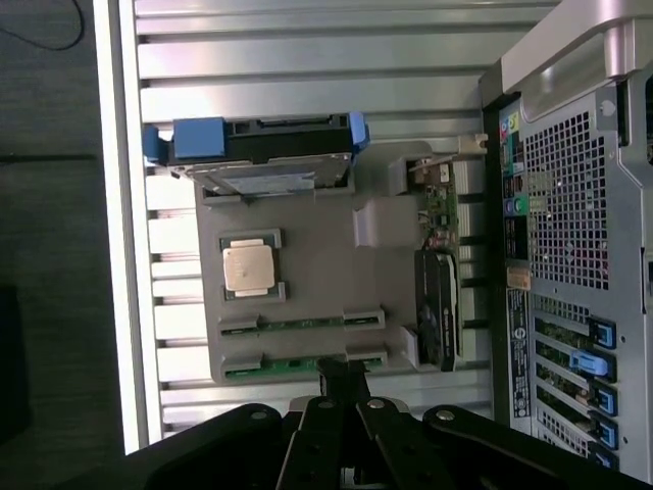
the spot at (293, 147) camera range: 217 mm
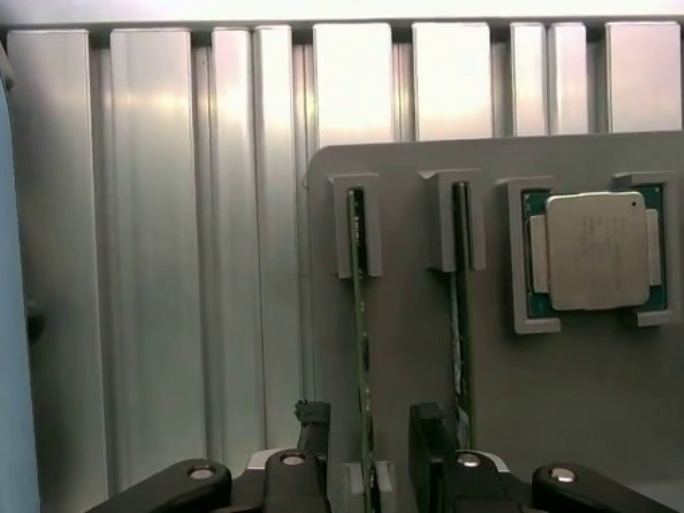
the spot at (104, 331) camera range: 210 mm
